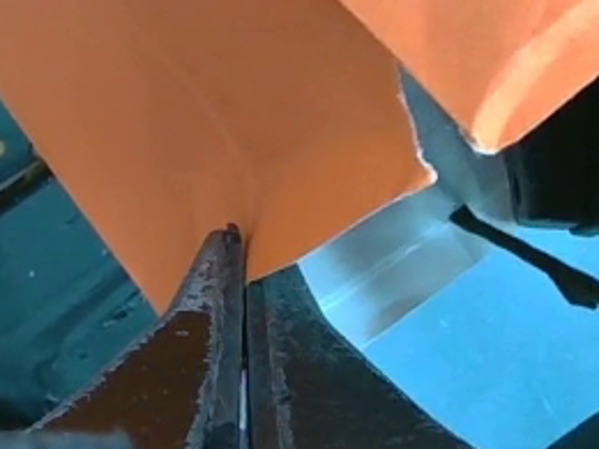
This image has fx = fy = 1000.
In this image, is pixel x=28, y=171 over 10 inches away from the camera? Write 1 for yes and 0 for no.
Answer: 1
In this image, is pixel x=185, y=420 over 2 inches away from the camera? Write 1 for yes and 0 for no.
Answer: 1
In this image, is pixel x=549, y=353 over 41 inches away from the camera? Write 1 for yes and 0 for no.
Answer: 0
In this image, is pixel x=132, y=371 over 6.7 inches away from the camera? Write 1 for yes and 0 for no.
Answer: 0
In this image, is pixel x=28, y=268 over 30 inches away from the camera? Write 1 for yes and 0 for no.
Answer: 0
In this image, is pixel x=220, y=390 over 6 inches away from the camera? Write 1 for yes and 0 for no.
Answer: 0
